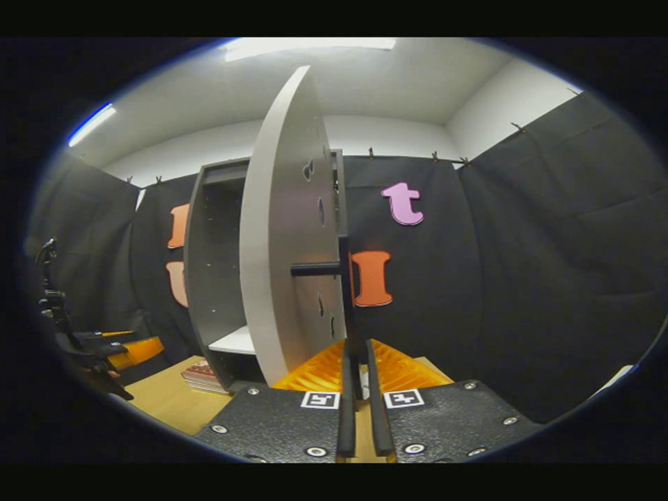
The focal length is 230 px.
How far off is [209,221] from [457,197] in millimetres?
1123

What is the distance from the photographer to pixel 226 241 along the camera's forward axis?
70.6 cm

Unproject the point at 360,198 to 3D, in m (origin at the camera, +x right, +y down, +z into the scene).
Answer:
(0.118, -0.273, 0.993)

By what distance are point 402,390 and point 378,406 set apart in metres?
0.014

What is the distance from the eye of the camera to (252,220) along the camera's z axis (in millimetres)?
99

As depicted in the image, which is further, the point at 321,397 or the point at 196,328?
the point at 196,328

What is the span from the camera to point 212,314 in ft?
1.871

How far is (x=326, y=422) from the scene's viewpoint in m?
0.047

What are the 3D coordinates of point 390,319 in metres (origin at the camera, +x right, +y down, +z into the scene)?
(0.248, 0.348, 0.911)

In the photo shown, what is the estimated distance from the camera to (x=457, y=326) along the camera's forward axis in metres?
0.898

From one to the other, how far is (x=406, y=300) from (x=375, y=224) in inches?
16.19

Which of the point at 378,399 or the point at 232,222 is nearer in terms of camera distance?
the point at 378,399

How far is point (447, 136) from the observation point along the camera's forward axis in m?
1.662

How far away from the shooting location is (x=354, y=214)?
3.206ft

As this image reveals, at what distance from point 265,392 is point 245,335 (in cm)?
69.1

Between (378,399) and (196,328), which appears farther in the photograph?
(196,328)

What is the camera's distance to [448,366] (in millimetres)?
871

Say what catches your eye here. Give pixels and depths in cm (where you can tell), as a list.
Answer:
- cabinet (212, 257): 60.8 cm
- dark door handle (345, 306)
